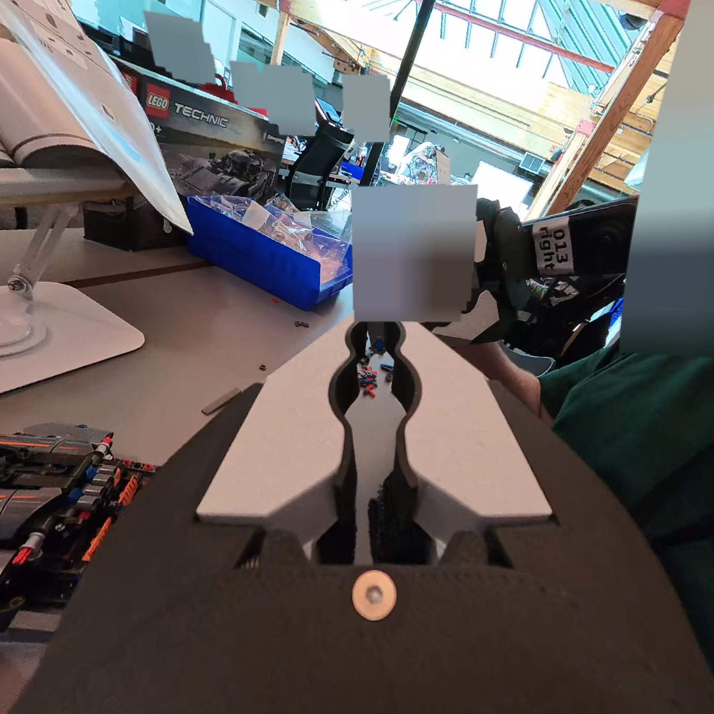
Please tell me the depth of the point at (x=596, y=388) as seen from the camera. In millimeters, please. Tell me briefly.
In this image, the depth of the point at (x=596, y=388) is roughly 349 mm.
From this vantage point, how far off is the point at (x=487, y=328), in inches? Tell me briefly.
In camera coordinates, the point at (x=487, y=328) has a depth of 9.0 in.
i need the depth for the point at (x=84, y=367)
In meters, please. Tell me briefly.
From where the picture was taken, the point at (x=84, y=367) is about 0.382 m away.
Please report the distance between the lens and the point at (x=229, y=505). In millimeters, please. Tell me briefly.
The estimated depth of the point at (x=229, y=505) from the camera is 67 mm.
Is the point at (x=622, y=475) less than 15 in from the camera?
yes
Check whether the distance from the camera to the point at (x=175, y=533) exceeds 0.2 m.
no
